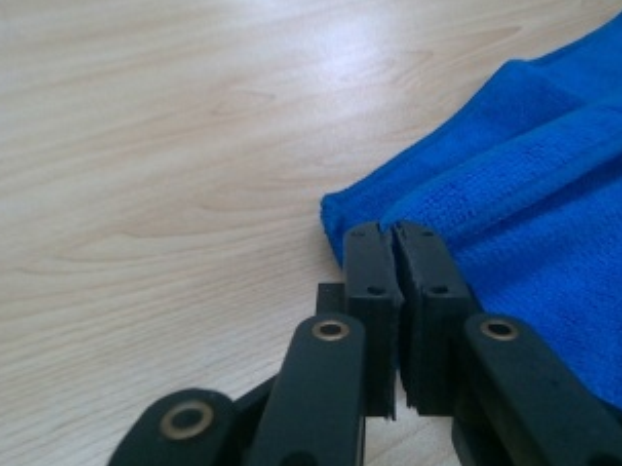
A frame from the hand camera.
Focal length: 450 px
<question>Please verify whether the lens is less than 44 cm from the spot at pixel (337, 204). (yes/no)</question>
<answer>Yes.</answer>
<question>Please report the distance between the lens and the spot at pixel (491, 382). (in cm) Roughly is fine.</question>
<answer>Roughly 6 cm.</answer>
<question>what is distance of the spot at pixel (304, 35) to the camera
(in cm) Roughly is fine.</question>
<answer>Roughly 26 cm.</answer>
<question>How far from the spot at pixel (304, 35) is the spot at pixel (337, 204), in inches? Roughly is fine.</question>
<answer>Roughly 5 in.</answer>
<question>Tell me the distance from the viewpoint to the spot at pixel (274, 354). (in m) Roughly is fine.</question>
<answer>Roughly 0.15 m.</answer>
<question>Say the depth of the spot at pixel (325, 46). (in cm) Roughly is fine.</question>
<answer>Roughly 25 cm.</answer>
